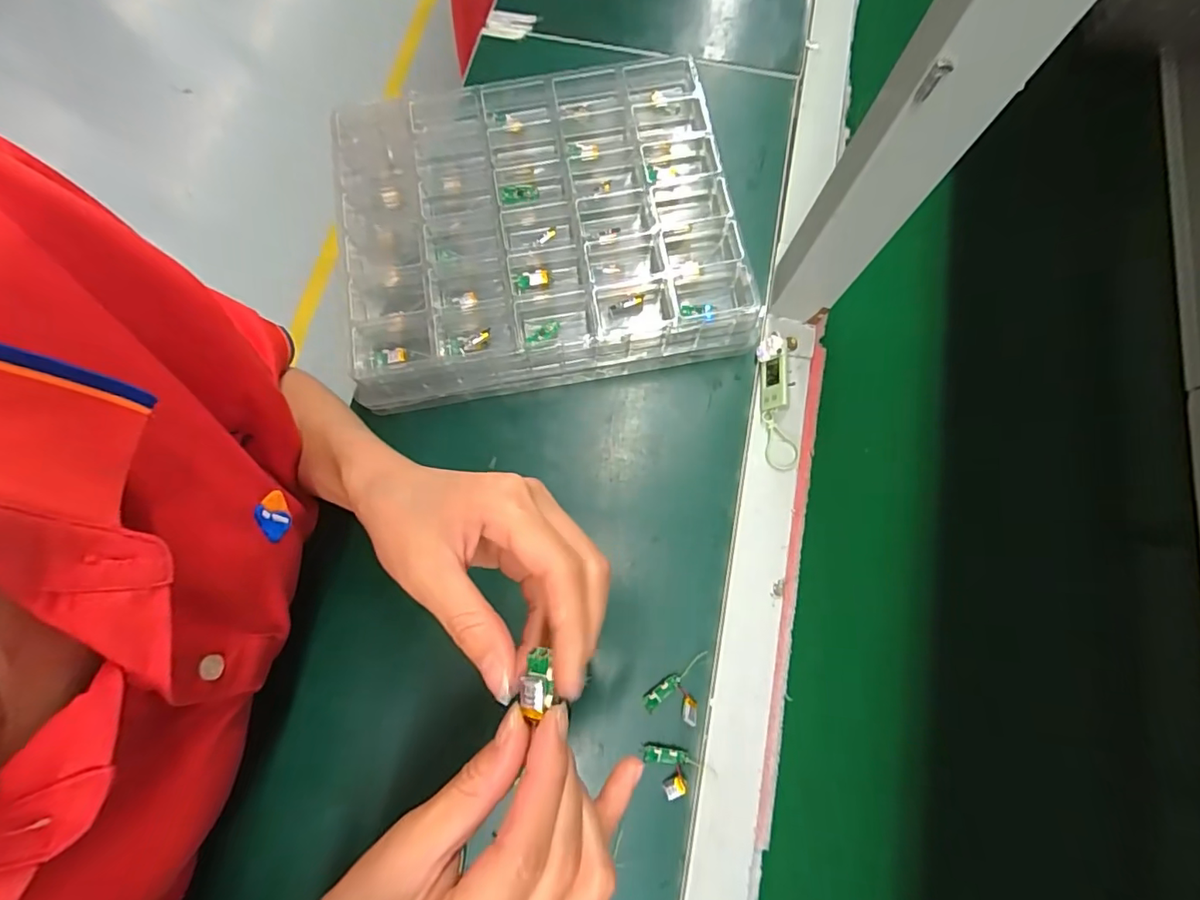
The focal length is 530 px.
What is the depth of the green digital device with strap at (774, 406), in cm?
39.9
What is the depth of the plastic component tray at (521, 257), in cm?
42.1
